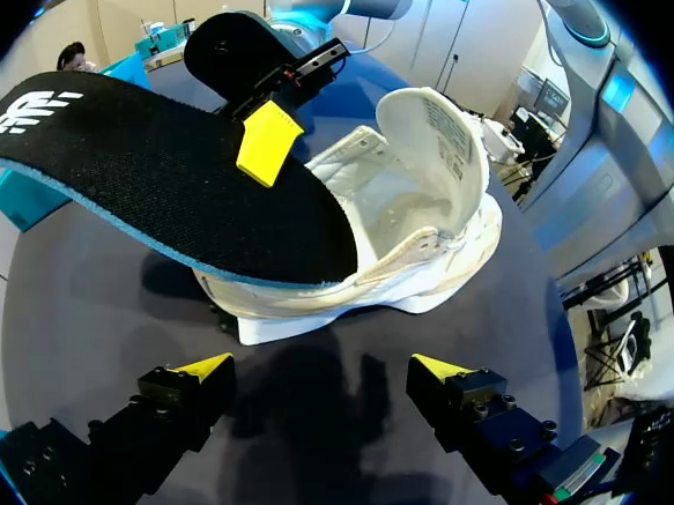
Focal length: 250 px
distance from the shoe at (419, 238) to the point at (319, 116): 31.8 cm
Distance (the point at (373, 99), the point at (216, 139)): 41.6 cm
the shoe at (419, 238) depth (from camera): 11.5 cm
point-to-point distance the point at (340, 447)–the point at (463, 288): 19.3 cm
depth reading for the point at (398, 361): 18.9 cm
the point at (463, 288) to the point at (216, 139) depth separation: 14.3 cm
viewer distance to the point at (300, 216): 11.7 cm
